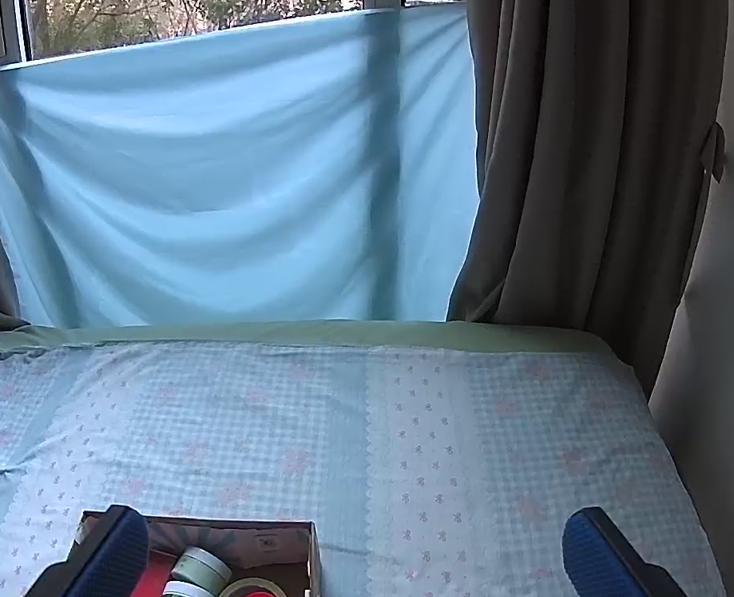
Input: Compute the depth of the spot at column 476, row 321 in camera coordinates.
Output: 101.2 centimetres
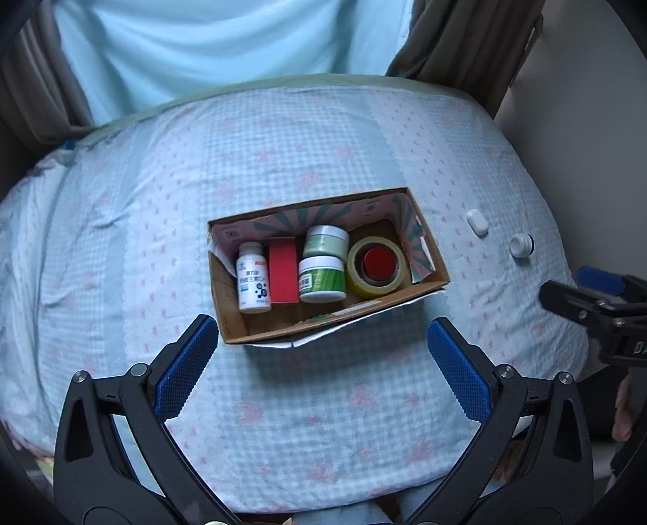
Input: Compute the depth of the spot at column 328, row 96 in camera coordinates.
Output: 57.4 centimetres
